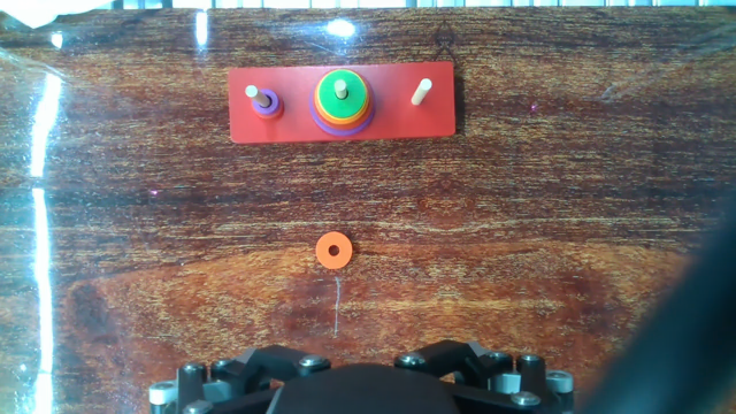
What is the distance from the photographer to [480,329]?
416 millimetres

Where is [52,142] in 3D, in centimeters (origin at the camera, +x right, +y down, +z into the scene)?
(-25.1, -4.7, 41.0)

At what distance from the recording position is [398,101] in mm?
404

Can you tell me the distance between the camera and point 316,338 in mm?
414

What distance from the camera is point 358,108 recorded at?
1.217ft

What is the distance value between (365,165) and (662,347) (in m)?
0.280

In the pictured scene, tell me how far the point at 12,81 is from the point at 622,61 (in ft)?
1.592

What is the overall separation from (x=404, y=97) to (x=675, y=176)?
22.7cm

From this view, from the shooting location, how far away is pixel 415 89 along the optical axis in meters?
0.404

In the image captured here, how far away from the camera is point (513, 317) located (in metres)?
0.416

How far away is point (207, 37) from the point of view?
0.413 metres

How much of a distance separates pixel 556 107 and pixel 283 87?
217 mm

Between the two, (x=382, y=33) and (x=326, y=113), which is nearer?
(x=326, y=113)

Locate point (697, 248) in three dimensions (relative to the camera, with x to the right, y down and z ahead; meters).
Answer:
(0.262, 0.037, 0.419)

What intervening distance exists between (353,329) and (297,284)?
0.189 feet

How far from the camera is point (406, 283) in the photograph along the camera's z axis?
41.5 cm

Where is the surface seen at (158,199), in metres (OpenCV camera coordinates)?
(-0.169, -0.002, 0.412)

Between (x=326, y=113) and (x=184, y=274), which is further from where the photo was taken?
(x=184, y=274)

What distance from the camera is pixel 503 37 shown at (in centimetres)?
41.7

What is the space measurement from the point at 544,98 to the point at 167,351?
36.1 cm
